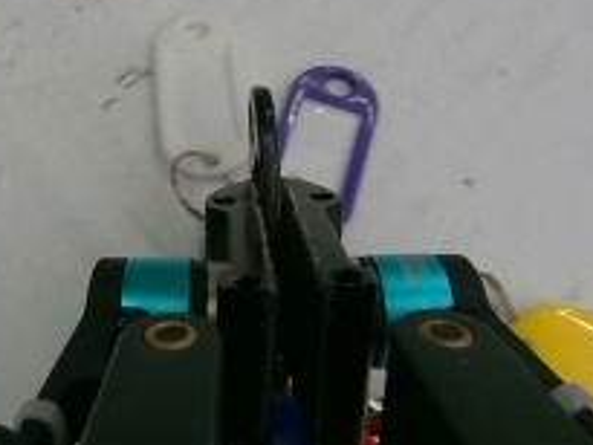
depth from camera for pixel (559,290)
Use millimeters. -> 144
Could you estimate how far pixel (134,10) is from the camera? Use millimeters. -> 159
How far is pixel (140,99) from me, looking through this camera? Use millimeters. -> 148
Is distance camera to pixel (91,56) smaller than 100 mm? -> no
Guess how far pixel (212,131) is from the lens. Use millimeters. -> 146
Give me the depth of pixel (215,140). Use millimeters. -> 145
